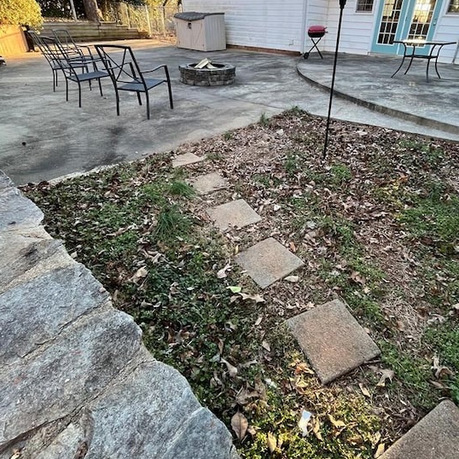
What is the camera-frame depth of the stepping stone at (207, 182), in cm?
302.9
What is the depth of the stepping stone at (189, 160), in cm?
341.6
